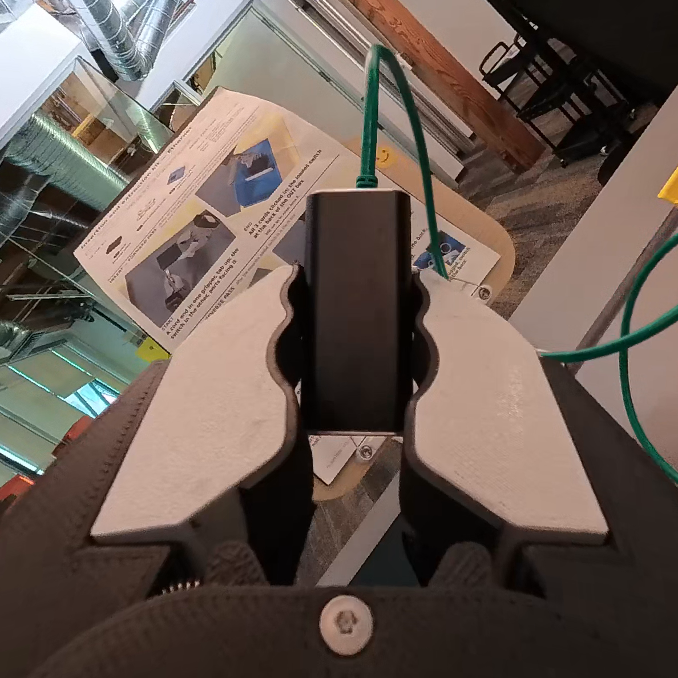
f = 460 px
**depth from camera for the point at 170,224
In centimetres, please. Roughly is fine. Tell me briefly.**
From where the picture was taken, the point at 170,224 is about 51 cm away.

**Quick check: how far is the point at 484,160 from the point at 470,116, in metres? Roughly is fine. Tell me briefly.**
The real-world distance between the point at 484,160 and the point at 470,116 is approximately 1.29 m.

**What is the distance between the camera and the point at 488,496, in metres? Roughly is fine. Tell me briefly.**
The estimated depth of the point at 488,496 from the camera is 0.07 m.

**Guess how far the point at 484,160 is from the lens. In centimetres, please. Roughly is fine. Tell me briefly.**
Along the camera's viewing axis, the point at 484,160 is 403 cm out.

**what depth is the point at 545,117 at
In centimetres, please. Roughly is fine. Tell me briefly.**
The distance from the camera to the point at 545,117 is 325 cm.

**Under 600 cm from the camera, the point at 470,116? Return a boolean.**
true

